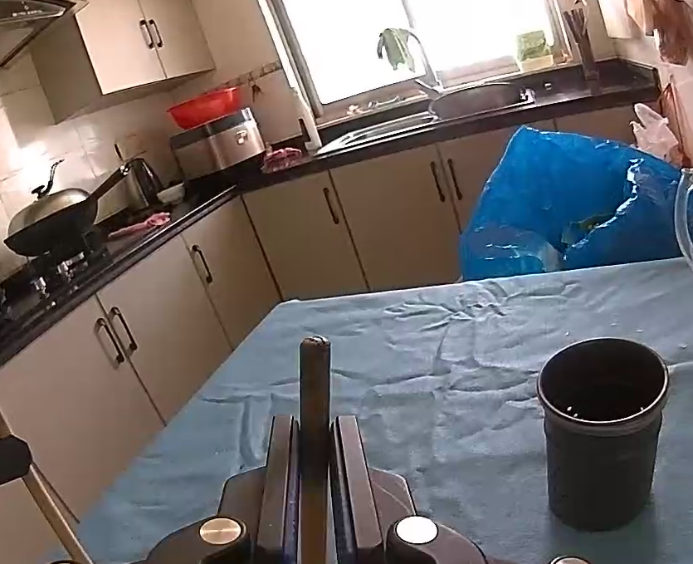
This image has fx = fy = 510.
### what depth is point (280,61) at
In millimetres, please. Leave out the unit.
2070

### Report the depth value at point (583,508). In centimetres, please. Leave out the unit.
27.2

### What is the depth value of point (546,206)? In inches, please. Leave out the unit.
32.1

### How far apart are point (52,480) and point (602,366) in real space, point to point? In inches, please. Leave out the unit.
44.2

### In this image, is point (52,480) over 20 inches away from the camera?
yes

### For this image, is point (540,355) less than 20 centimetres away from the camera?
no

